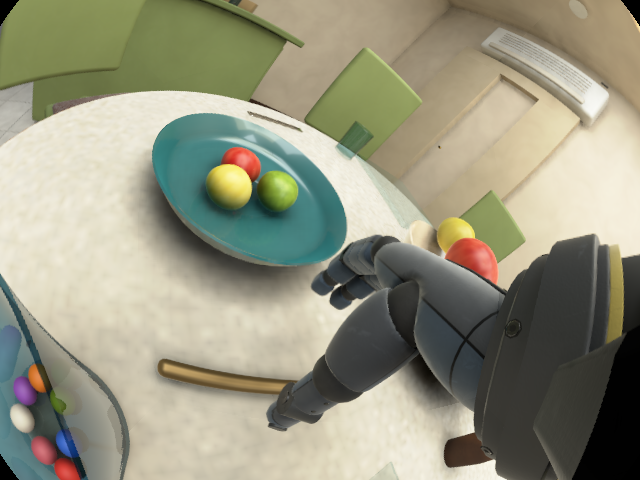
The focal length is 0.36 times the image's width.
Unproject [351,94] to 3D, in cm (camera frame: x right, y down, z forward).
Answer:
(13.6, -62.9, 86.2)

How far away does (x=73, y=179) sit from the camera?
0.436 ft

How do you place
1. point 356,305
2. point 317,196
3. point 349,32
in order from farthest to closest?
point 349,32 → point 317,196 → point 356,305

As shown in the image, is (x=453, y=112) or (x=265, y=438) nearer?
(x=265, y=438)

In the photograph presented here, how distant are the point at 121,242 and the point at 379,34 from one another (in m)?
3.410

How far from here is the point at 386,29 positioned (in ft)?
6.661

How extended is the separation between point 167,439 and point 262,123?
56.0 centimetres

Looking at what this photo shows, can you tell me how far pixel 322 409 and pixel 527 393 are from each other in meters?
0.082

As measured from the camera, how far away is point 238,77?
3.490 ft

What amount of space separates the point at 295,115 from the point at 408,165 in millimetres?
1712

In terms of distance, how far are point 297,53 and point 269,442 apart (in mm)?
3113

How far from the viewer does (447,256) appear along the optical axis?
33.4cm

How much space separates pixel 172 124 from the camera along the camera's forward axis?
0.675ft

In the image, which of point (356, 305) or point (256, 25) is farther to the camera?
point (256, 25)

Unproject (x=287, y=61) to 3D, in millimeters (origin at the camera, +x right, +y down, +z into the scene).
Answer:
(-389, -2135, 2185)

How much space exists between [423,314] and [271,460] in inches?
6.82

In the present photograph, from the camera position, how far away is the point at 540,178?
1.218 metres

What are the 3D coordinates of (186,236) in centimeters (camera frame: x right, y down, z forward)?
(-13.0, -0.3, 20.0)

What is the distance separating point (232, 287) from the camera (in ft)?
0.664

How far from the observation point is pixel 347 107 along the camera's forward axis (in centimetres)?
90.8

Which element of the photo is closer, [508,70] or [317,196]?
[317,196]

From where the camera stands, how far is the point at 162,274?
163 mm

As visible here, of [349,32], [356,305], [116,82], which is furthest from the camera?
[349,32]
